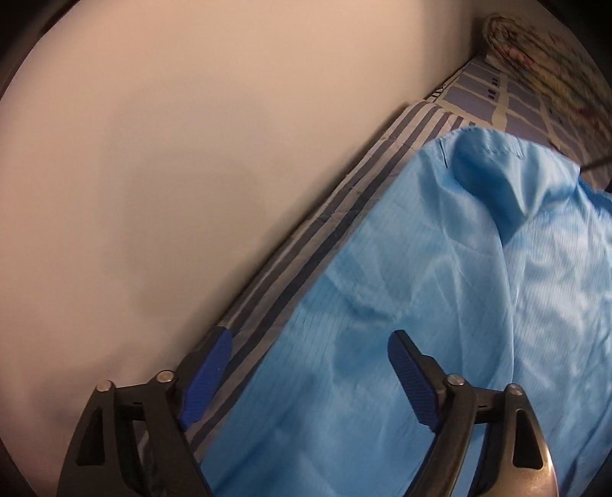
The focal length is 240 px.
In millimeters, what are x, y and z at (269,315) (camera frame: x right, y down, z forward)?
(-35, 49, 210)

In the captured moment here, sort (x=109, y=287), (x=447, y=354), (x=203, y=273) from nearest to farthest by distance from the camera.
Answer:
1. (x=109, y=287)
2. (x=447, y=354)
3. (x=203, y=273)

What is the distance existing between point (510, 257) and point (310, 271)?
20.4 cm

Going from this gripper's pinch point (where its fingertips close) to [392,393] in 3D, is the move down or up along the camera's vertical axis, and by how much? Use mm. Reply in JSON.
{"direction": "down", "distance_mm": 64}

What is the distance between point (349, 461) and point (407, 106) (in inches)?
17.87

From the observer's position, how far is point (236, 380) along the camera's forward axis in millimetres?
199

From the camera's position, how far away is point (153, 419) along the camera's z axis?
0.047 metres

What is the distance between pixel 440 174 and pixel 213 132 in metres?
0.202

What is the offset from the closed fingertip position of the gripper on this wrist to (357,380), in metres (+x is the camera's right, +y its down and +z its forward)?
(0.036, 0.052, 0.027)

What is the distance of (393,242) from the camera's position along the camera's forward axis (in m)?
0.189

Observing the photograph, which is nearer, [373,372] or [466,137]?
[373,372]

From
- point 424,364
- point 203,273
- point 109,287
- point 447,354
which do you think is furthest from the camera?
point 203,273

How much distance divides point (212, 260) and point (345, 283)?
0.366 feet

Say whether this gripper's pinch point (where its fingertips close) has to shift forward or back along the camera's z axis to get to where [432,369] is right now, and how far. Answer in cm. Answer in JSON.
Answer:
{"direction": "back", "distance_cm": 5.4}

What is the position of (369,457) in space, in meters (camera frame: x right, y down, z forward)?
(0.049, 0.155, 0.134)

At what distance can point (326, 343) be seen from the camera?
16.6cm

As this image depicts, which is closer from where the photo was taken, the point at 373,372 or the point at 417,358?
the point at 417,358

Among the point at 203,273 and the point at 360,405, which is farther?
the point at 203,273

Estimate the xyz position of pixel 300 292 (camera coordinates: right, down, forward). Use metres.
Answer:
(-0.006, 0.028, 0.211)

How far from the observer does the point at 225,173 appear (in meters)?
0.153

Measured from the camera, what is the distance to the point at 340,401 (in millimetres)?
150

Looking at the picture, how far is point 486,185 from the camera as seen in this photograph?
175mm

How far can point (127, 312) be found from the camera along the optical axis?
13.8cm

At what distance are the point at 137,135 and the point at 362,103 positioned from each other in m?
0.231

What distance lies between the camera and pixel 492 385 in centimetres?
11.9

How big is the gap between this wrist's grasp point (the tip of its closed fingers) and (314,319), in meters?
0.045

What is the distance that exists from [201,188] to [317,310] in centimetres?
12.2
